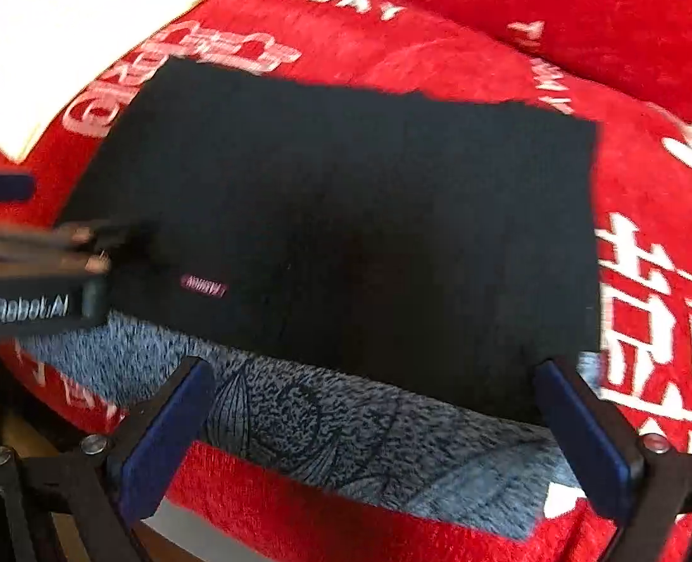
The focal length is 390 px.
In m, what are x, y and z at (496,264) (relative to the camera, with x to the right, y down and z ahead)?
(0.059, -0.006, 0.145)

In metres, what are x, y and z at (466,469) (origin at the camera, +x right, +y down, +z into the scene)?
(0.038, 0.062, 0.111)

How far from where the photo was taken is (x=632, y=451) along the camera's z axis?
2.41 inches

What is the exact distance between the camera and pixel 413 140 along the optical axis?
0.174 meters

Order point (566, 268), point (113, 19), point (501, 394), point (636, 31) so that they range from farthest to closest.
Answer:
point (113, 19)
point (636, 31)
point (566, 268)
point (501, 394)

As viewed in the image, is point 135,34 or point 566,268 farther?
point 135,34

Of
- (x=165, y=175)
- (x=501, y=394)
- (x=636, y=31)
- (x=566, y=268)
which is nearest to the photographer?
(x=501, y=394)

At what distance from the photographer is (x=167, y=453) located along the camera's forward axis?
0.083 meters

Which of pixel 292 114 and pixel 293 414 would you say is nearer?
pixel 293 414

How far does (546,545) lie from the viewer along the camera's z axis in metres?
0.157

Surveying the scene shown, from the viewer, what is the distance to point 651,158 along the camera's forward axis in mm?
296

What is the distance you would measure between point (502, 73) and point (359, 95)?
0.793ft

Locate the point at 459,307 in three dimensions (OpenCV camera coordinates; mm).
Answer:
(42, 10, 140)

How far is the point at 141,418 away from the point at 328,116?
0.164m

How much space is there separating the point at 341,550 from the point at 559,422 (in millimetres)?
152

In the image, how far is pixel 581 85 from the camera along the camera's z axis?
0.354 metres

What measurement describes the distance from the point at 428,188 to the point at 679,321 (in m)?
0.218

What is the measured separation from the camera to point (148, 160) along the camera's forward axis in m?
0.181

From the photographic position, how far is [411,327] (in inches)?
5.44

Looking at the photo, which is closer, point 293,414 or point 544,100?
point 293,414

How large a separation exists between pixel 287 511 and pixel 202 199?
16.6 cm

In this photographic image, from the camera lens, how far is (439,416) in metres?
0.119

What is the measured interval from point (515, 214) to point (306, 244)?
0.089m
